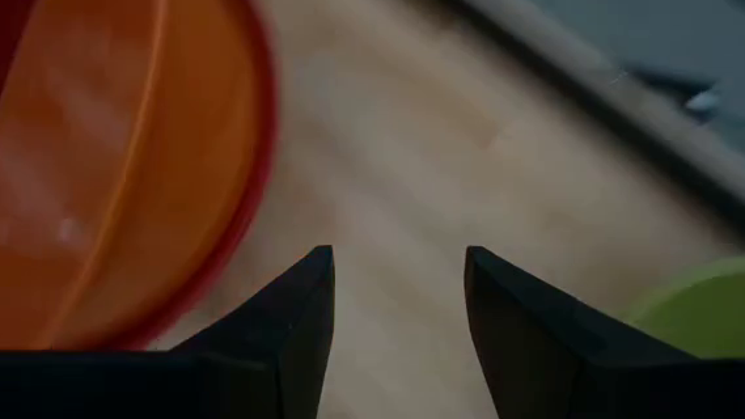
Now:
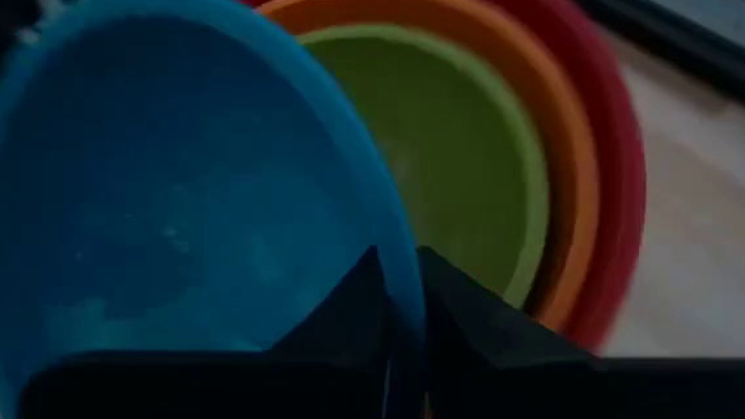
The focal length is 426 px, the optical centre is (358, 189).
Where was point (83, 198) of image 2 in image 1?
out of view
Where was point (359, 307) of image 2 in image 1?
on the gripper
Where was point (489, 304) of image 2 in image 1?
on the gripper
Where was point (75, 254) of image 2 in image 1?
out of view
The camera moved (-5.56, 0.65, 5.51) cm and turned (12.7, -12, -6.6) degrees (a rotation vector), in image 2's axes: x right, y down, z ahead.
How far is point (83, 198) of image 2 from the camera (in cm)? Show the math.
In image 1: out of view, so can't triangulate
Estimated depth ≈ 15.2 cm
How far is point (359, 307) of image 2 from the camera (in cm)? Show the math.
In image 1: it moves with the camera, so can't triangulate
Estimated depth ≈ 7.1 cm
